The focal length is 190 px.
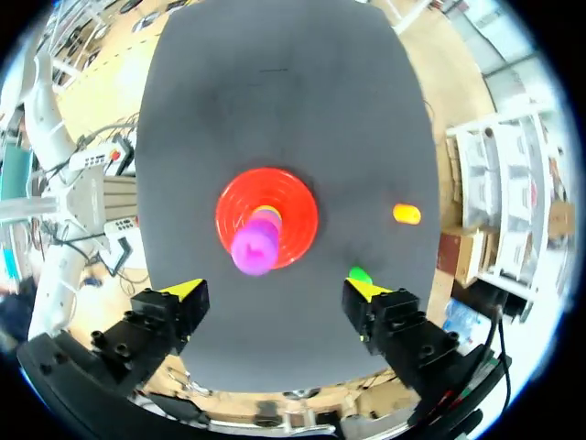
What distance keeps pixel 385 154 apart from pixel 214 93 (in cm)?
35.6

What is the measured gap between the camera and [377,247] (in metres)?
0.350

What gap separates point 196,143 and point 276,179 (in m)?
0.170

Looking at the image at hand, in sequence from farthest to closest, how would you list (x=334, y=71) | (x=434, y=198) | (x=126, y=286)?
(x=126, y=286)
(x=434, y=198)
(x=334, y=71)

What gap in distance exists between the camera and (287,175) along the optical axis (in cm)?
30.6

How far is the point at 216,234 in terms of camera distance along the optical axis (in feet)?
1.106

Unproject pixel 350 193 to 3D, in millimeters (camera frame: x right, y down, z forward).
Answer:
(123, -37, 337)

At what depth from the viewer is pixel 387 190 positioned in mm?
338

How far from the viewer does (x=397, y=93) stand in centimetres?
31.5

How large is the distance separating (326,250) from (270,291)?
0.434ft

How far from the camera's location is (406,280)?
1.185 ft

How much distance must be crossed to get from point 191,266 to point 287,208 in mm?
219

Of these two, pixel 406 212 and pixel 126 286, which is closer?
pixel 406 212

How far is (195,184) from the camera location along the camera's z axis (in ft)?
1.073

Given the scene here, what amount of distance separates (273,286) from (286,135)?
279mm

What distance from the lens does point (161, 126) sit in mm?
309

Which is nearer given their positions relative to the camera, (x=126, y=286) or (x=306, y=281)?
(x=306, y=281)

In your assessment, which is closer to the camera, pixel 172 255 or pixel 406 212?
pixel 406 212

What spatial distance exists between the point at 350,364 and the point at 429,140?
1.973 ft

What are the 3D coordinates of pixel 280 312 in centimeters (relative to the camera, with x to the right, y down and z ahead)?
(-0.3, 19.8, 35.7)

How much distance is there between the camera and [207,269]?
1.129 feet

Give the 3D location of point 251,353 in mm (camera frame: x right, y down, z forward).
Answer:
(-74, 331, 370)

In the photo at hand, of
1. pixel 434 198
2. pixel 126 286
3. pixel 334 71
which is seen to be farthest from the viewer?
pixel 126 286
